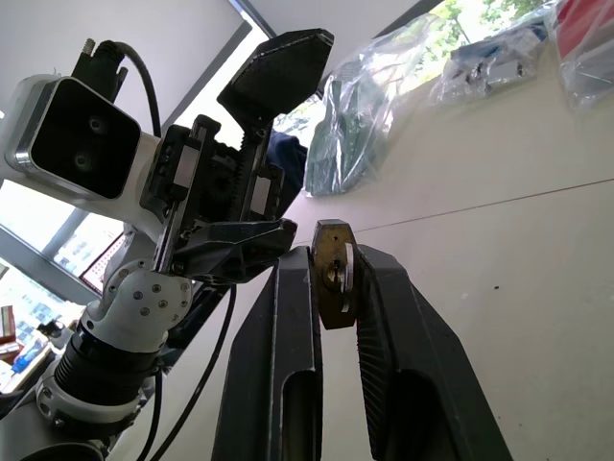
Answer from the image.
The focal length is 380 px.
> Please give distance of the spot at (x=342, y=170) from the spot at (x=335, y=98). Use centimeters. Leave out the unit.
14.6
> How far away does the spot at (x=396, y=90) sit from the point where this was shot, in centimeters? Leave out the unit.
58.5
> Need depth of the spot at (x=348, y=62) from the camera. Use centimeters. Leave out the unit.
68.0
